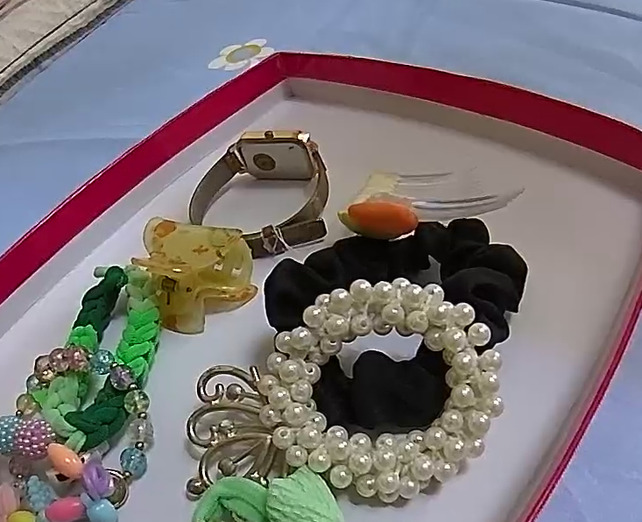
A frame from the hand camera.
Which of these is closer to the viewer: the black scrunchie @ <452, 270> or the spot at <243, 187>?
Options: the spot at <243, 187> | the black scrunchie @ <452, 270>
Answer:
the black scrunchie @ <452, 270>
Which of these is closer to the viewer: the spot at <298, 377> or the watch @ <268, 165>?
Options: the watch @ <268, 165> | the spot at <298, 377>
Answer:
the spot at <298, 377>
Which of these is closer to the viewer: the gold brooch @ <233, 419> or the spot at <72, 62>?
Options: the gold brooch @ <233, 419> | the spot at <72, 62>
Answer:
the gold brooch @ <233, 419>
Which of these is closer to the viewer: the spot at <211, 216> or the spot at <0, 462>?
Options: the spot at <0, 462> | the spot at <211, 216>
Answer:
the spot at <0, 462>
